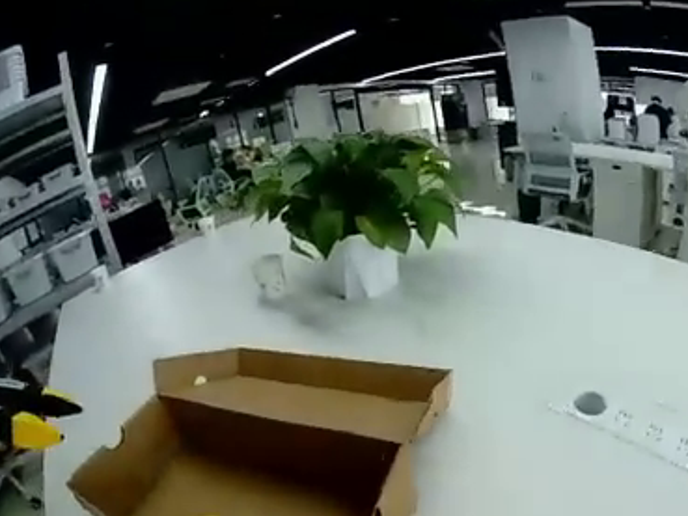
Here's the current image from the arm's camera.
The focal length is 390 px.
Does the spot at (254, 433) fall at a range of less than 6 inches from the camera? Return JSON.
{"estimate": false}

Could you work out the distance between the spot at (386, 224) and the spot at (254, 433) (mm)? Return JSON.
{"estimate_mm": 385}

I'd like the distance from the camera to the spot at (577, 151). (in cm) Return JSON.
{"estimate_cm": 270.5}

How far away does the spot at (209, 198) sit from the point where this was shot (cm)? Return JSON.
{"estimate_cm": 548.0}

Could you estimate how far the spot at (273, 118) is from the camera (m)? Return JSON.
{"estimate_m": 6.292}

